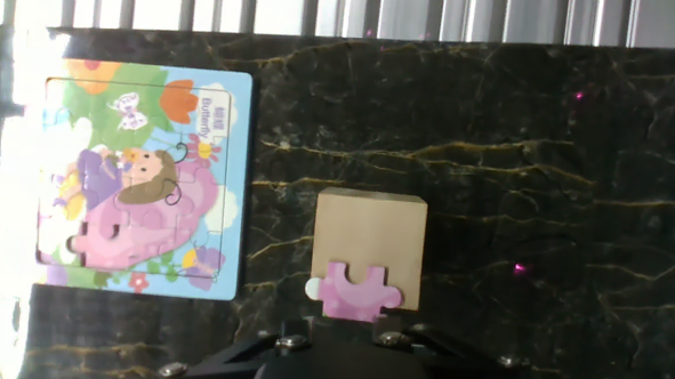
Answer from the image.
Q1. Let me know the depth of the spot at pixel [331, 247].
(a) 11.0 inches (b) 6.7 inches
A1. a

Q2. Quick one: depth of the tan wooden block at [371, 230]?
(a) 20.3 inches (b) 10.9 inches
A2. b

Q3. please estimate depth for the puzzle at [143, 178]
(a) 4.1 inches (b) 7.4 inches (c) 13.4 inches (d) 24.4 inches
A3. c

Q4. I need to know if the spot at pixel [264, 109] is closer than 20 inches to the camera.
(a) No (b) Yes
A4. b

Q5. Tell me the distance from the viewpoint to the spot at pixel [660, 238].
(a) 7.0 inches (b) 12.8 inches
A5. b

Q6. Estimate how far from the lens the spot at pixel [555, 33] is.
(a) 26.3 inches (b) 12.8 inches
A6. b

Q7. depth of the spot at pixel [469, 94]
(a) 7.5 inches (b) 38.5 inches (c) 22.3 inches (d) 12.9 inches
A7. d

